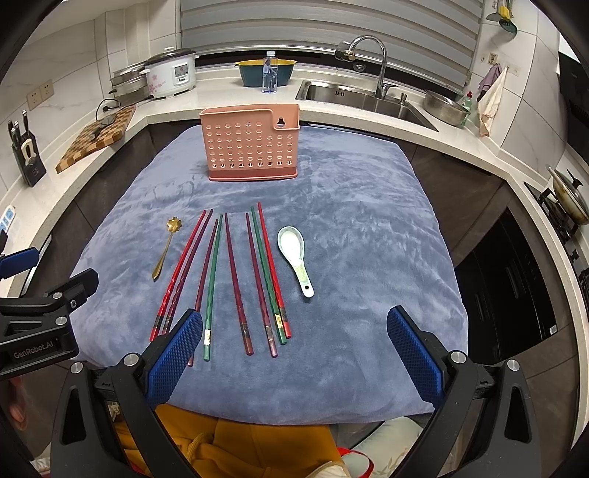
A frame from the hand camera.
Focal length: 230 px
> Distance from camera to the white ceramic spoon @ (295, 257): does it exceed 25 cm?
yes
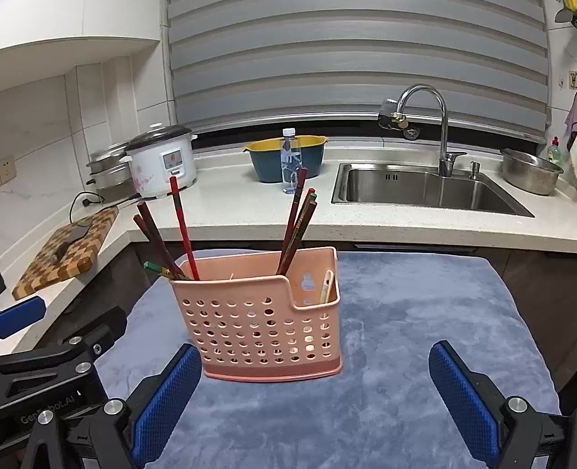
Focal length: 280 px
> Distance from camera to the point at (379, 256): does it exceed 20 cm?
yes
